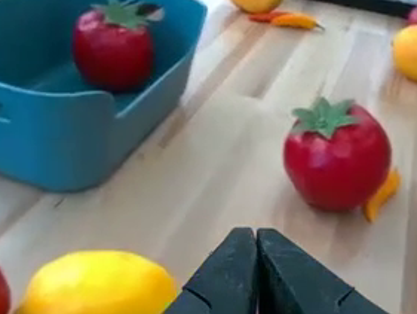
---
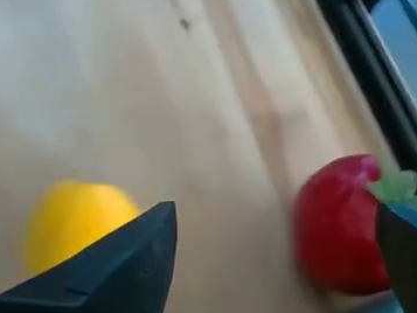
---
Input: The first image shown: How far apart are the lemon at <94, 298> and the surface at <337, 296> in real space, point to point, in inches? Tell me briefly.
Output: approx 5.8 inches
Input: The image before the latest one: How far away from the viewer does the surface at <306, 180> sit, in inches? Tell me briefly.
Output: 11.6 inches or so.
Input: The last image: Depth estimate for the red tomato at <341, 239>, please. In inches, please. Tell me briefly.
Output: 6.8 inches or so.
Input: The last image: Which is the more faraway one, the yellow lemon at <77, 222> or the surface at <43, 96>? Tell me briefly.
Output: The surface at <43, 96> is further.
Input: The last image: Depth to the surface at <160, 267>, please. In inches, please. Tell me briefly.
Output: The depth is 3.5 inches.
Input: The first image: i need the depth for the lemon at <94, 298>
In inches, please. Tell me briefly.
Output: The lemon at <94, 298> sits about 7.7 inches away.
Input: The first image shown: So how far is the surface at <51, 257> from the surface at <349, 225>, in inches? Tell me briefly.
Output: Around 7.2 inches.
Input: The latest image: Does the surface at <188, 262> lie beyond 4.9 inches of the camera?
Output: Yep
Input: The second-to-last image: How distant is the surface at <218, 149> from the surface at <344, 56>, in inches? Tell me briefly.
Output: Somewhere around 9.8 inches.
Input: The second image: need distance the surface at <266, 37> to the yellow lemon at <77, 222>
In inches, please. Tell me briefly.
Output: Roughly 7.3 inches in a straight line.
